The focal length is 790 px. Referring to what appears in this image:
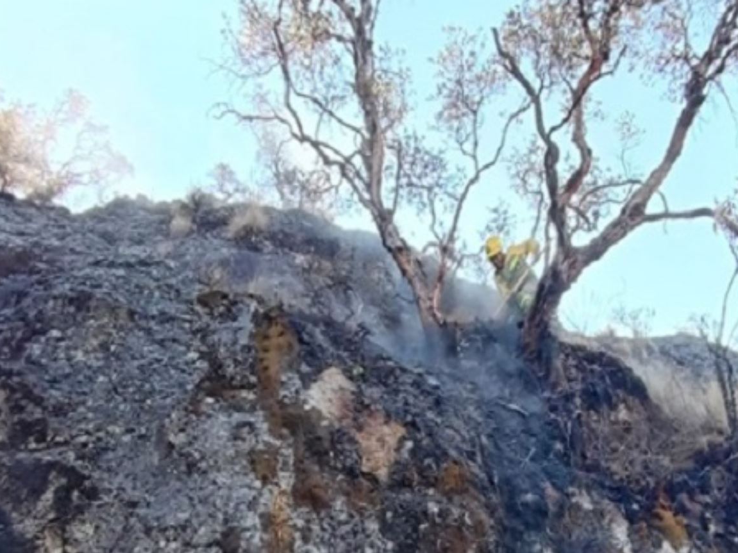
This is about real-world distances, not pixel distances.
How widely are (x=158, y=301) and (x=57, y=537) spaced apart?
2.02 meters

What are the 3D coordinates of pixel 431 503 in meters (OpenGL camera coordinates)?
(0.39, -1.43, -4.93)

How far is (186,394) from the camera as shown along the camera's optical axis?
510 cm

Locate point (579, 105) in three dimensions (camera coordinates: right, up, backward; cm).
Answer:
(232, 189, -855)

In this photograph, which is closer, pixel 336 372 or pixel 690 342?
pixel 336 372

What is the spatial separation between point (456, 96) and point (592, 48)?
2.64 m

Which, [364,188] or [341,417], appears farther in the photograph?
[364,188]

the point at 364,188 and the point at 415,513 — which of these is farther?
the point at 364,188

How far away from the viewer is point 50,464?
4.54m

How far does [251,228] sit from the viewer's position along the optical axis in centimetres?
1063

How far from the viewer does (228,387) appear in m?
5.20

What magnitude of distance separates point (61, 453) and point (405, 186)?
6930 millimetres

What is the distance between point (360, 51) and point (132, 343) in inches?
218

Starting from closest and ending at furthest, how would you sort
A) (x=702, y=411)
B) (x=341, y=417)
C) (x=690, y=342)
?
(x=341, y=417) < (x=702, y=411) < (x=690, y=342)

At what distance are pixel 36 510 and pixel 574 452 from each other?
3.82 m

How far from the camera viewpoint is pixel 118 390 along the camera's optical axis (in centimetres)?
506

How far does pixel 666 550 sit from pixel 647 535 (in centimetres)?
15

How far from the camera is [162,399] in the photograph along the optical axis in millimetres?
5043

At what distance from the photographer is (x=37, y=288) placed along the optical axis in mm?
5818

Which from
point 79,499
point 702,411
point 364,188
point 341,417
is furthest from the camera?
point 364,188

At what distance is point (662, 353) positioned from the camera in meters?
11.1

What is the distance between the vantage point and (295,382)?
5379mm

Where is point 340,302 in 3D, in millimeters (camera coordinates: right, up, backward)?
(-322, -298, -9143)
